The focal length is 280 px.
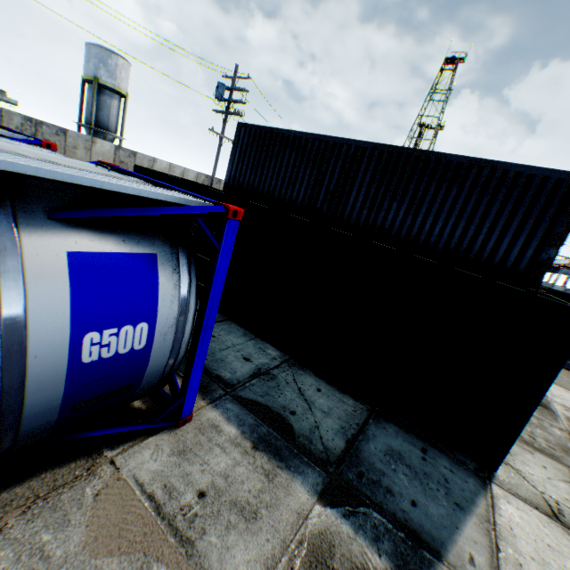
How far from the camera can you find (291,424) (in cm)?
455

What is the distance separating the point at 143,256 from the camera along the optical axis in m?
2.72

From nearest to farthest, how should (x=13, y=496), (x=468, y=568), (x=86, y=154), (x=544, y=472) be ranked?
(x=13, y=496) → (x=468, y=568) → (x=544, y=472) → (x=86, y=154)

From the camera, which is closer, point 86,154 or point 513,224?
point 513,224

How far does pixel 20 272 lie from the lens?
197cm

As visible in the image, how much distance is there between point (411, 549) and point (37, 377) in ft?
13.8

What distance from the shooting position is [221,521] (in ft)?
9.67

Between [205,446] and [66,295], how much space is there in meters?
2.61

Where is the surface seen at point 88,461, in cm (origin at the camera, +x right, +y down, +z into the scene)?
(-215, 194, 312)

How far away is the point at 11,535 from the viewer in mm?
2389

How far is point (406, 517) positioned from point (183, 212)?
4517 mm

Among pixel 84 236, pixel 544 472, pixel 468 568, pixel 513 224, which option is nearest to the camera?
pixel 84 236

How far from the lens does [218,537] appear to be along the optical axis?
281 centimetres

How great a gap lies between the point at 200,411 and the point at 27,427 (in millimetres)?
2212

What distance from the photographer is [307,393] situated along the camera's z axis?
215 inches

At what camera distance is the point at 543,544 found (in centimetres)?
380

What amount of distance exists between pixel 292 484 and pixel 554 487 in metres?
4.89

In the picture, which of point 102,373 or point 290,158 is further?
point 290,158

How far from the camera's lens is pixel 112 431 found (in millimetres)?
3268

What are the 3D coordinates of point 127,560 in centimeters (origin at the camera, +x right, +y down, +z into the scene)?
(-135, 237, 245)

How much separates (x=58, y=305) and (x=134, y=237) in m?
0.86

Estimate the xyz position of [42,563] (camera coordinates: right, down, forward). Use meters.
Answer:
(-1.95, 2.24, 2.29)

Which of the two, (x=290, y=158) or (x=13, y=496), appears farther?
(x=290, y=158)
